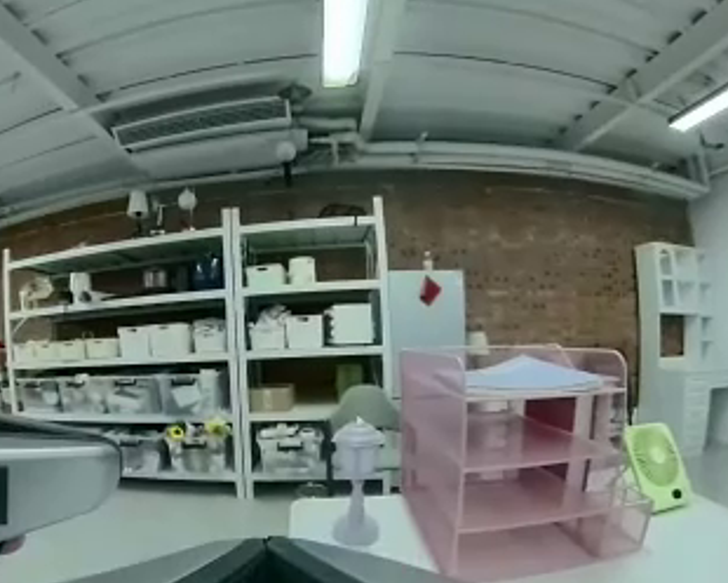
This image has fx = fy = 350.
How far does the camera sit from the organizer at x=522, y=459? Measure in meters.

Approximately 0.41 m.

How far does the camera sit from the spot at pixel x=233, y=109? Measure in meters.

Approximately 2.28 m.

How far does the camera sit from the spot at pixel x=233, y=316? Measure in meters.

Approximately 2.24 m.

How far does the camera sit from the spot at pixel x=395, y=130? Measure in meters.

Approximately 3.29 m.

